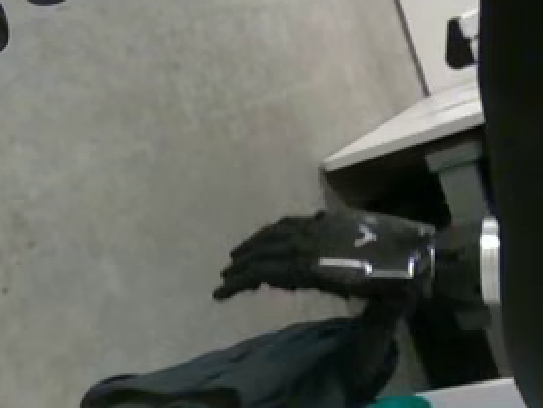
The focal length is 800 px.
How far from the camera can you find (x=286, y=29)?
1810 millimetres

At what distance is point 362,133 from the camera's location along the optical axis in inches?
81.97

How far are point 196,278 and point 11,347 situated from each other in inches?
15.74

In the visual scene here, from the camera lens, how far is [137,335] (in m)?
1.081

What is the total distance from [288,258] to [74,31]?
648mm

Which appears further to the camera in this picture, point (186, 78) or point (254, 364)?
point (186, 78)

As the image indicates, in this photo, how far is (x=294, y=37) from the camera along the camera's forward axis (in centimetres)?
183.3

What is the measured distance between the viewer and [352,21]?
88.30 inches

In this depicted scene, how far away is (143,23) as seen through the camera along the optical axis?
1.294 m

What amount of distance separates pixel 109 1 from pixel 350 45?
3.459ft

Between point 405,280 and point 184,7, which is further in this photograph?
point 184,7

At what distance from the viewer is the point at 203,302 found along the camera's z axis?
124.2 centimetres

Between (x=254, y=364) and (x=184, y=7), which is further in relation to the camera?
(x=184, y=7)

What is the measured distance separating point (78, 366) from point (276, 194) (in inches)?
26.40

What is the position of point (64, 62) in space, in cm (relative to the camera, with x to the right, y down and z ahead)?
(-27.9, -19.1, 109.8)

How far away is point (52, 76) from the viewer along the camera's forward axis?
106.5cm

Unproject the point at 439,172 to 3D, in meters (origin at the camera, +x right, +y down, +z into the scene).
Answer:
(0.352, -0.065, 1.671)

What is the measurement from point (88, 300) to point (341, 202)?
912mm

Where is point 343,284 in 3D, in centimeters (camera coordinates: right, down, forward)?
(5.6, 6.2, 61.0)

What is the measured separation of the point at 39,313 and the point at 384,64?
5.556ft

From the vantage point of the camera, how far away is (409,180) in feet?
6.373
